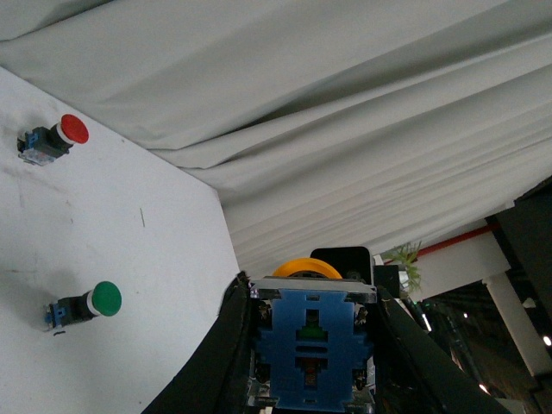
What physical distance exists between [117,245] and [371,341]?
50.3cm

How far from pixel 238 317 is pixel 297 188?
0.898 meters

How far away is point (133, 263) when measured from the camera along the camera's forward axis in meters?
0.536

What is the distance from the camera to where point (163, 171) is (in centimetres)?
73.8

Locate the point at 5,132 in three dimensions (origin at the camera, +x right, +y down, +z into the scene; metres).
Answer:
(-0.321, -0.094, 0.404)

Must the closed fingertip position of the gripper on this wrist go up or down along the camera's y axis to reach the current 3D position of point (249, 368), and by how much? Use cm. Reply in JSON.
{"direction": "down", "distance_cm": 1.8}

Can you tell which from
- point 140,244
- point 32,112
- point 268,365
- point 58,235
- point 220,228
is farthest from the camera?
point 220,228

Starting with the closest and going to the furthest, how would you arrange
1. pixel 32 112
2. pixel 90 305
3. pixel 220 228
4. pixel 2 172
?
pixel 90 305, pixel 2 172, pixel 32 112, pixel 220 228

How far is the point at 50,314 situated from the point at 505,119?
101.4 cm

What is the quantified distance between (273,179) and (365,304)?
0.871 meters

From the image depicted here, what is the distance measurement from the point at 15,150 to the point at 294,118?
466 mm

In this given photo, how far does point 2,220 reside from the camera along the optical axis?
1.181 feet

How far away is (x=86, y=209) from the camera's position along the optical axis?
1.576 ft

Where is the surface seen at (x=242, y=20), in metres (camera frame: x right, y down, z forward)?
(-0.044, -0.253, 0.451)

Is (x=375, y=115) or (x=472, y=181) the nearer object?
(x=375, y=115)

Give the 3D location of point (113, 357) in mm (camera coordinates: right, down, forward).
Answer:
(-205, 184, 430)

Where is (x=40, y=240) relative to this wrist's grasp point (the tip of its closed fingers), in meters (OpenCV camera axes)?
(-0.282, 0.012, 0.292)

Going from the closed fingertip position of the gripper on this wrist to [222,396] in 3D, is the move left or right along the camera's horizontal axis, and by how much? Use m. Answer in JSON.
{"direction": "left", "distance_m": 0.018}

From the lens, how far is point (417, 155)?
90.0 cm

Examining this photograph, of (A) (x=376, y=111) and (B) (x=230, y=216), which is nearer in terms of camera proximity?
(A) (x=376, y=111)

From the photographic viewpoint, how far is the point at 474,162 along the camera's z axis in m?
1.171

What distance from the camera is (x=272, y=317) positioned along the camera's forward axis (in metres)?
0.086

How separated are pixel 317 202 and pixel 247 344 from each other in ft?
3.245

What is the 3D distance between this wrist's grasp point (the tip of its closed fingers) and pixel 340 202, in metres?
1.031

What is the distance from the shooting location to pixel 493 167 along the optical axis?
127.7 cm

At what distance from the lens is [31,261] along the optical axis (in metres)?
0.373
